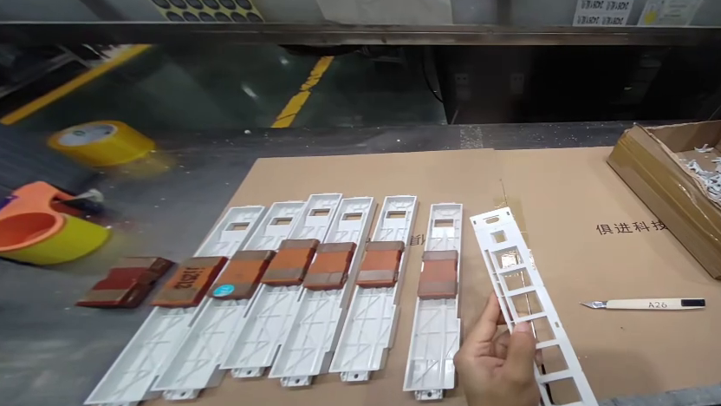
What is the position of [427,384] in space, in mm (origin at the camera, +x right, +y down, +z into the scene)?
(51, 243, 256)

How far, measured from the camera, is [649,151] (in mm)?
306

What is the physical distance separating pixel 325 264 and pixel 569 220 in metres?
0.356

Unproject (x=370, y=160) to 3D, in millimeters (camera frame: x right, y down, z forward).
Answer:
(21, -110, 619)

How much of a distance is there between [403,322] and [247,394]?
6.77 inches

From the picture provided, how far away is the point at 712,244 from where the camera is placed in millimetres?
194

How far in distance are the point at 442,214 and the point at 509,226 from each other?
0.641 feet

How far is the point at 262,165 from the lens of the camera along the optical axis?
676mm

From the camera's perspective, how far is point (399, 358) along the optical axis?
29.6 cm

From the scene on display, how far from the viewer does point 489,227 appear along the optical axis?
0.253 metres

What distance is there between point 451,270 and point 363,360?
0.517 feet

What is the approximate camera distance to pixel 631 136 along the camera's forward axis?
34.6 centimetres

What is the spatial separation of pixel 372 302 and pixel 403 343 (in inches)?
3.03

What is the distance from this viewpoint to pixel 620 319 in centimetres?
20.9

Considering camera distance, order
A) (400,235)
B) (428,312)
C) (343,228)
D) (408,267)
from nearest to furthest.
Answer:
(428,312)
(408,267)
(400,235)
(343,228)

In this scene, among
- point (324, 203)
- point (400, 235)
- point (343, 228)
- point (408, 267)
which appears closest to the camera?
point (408, 267)

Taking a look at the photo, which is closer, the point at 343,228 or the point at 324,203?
the point at 343,228

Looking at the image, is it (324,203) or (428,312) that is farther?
(324,203)

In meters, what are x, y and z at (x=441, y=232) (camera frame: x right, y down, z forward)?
(0.103, 0.053, 0.407)

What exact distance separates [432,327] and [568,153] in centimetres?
47.5

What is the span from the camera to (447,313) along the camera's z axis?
307mm

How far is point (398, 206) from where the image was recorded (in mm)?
481
